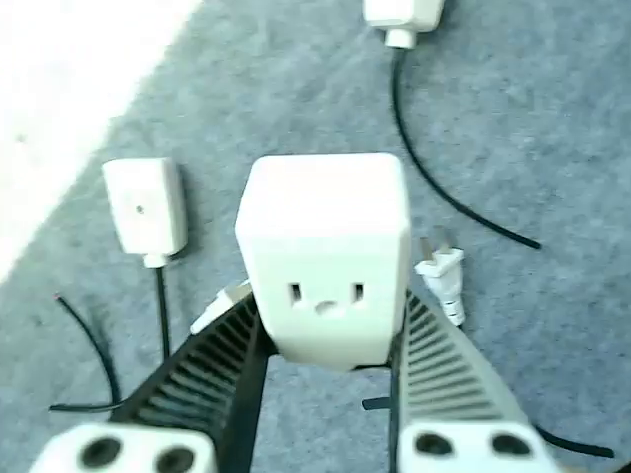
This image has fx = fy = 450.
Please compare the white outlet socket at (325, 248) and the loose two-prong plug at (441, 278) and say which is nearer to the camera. white outlet socket
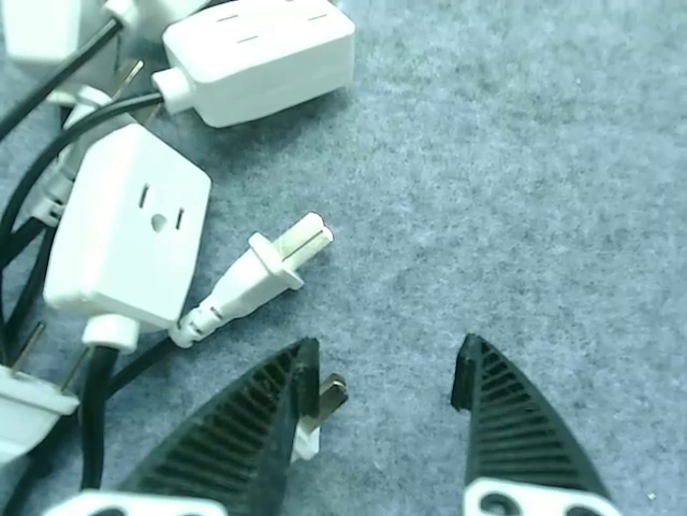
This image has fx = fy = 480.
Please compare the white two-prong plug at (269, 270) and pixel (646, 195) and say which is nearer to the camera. white two-prong plug at (269, 270)
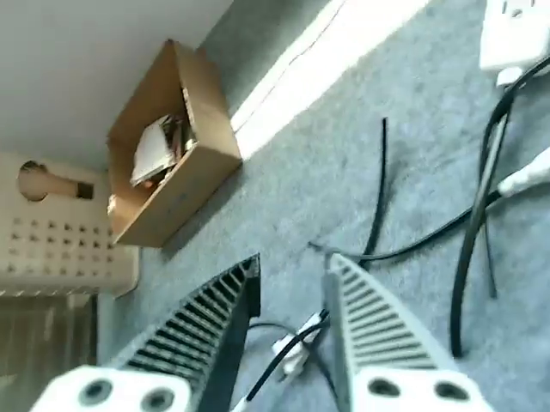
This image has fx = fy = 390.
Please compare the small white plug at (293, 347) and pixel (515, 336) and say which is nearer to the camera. pixel (515, 336)
